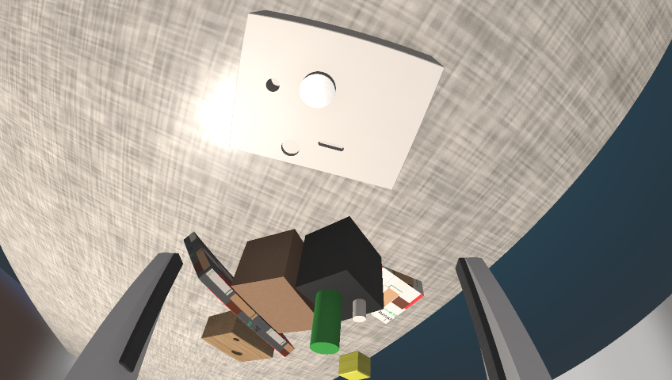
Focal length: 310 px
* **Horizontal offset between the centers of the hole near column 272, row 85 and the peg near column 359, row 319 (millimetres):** 198 mm
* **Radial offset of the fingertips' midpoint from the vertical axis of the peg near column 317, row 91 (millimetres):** 22 mm
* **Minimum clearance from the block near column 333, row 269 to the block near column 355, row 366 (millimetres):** 217 mm
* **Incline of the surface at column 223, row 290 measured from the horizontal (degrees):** 42 degrees
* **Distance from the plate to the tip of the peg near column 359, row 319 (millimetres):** 18 mm
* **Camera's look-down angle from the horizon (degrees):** 55 degrees
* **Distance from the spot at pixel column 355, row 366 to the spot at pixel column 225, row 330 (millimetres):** 219 mm
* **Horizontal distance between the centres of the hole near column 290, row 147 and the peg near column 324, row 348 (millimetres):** 136 mm
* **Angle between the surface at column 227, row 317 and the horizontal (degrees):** 90 degrees
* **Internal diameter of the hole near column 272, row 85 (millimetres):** 9 mm
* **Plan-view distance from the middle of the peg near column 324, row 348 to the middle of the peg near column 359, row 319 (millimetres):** 29 mm
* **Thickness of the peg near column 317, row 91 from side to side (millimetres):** 22 mm
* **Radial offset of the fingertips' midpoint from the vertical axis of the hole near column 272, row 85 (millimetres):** 47 mm
